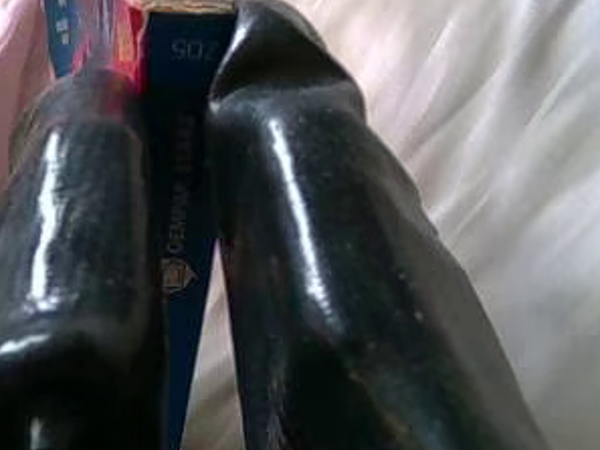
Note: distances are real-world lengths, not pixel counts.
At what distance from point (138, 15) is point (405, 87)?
18.3 cm

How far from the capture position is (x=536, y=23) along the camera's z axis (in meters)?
0.23

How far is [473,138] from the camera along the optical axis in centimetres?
23.4

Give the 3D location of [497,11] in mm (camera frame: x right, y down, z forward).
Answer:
(57, -64, 245)

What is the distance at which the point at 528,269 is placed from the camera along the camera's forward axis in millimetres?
208

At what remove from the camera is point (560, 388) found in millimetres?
192

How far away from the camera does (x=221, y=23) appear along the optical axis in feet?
0.28

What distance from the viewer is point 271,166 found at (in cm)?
6.8

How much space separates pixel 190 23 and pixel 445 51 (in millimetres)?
181

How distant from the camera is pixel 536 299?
204mm

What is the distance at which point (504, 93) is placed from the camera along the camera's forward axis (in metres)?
0.23

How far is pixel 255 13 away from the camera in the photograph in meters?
0.08

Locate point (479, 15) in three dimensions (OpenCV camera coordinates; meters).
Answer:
(0.053, -0.064, 0.249)

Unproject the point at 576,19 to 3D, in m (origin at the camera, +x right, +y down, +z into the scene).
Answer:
(0.073, -0.056, 0.226)
